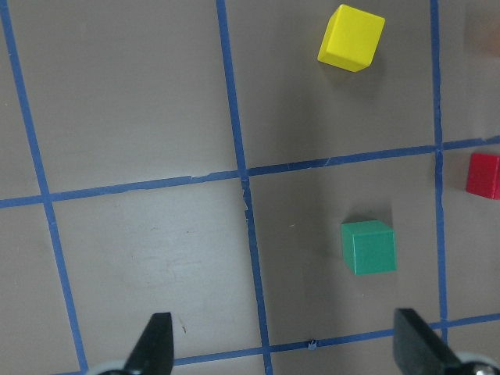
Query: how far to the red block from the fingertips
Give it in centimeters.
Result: About 38.0cm.
